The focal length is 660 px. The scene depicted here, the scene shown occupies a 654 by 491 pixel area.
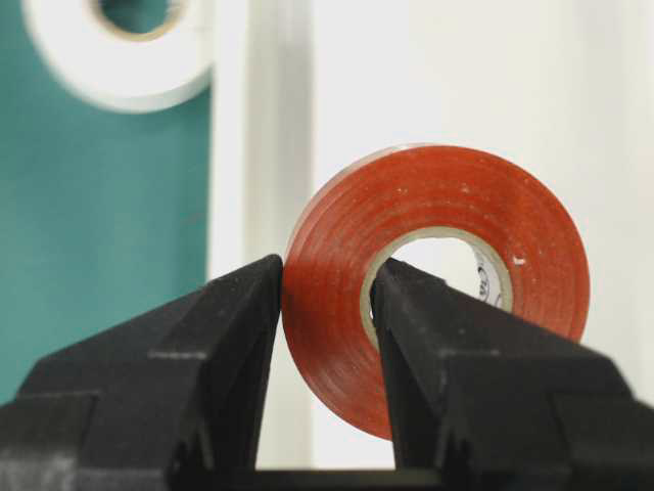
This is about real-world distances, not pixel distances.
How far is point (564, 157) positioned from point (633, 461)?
9.15 inches

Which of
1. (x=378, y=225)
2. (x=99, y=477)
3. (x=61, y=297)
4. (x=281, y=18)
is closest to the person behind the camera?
(x=99, y=477)

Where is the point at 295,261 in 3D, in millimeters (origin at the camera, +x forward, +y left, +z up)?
(148, 6, -2)

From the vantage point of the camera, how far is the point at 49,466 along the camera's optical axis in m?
0.079

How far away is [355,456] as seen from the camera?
25.0 centimetres

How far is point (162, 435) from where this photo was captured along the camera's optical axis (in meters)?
0.079

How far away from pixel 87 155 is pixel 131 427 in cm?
19.4

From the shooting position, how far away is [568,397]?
79mm

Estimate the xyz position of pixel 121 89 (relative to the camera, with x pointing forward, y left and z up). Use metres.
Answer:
(0.241, 0.073, 0.060)

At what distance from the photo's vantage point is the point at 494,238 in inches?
5.68

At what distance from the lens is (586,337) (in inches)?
10.91

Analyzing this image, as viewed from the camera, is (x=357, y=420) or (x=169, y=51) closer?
(x=357, y=420)

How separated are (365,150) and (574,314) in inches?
5.59

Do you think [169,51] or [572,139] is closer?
[169,51]

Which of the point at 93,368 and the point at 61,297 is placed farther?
the point at 61,297

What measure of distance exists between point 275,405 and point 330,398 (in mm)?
102

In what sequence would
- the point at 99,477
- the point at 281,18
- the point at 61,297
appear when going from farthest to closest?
the point at 281,18 → the point at 61,297 → the point at 99,477

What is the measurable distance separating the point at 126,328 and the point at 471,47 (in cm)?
23.0

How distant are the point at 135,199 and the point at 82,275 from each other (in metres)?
0.034

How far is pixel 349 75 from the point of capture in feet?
0.898

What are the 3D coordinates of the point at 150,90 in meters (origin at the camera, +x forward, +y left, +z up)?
(0.242, 0.063, 0.060)

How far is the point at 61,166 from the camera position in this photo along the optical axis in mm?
249

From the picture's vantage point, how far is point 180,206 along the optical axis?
10.05 inches
